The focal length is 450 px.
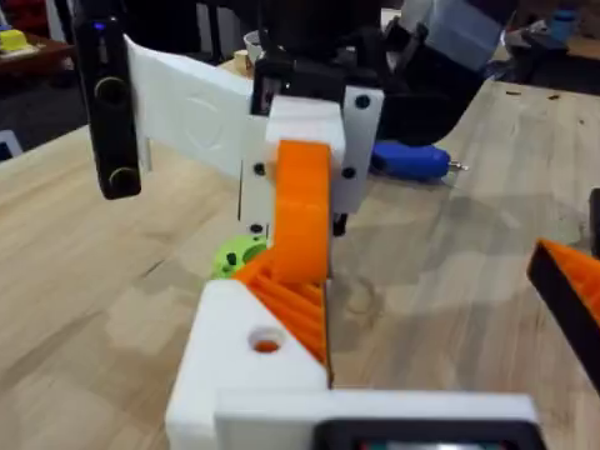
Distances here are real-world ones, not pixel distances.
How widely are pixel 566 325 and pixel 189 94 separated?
23.0 centimetres

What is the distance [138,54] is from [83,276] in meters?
0.231

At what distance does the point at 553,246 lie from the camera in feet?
0.588

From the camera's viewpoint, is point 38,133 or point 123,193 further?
point 38,133

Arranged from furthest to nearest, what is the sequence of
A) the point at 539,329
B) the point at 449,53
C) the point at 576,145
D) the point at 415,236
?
the point at 576,145 → the point at 415,236 → the point at 539,329 → the point at 449,53

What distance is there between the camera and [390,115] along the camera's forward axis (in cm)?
31.2

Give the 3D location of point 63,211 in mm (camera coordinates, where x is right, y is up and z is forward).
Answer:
(-261, 14, 517)

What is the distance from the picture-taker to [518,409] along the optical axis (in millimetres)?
101

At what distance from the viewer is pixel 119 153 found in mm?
320

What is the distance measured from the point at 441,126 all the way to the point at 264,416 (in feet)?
0.900

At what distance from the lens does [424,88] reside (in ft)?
1.028

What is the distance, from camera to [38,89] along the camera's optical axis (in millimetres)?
3493

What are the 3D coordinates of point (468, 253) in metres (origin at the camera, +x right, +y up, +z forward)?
(0.169, -0.028, 0.448)

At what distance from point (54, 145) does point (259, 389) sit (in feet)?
2.099

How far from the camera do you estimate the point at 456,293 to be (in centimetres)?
40.2

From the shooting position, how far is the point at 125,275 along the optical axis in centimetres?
43.0

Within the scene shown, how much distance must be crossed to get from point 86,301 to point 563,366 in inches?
15.43

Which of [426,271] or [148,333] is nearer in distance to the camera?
[148,333]

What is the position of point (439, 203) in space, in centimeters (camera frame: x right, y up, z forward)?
(16.3, 2.6, 52.4)

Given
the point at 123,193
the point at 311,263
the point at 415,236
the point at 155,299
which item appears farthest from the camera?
the point at 415,236

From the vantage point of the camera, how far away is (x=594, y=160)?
1.986 ft

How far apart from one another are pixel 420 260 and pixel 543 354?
13.6 centimetres
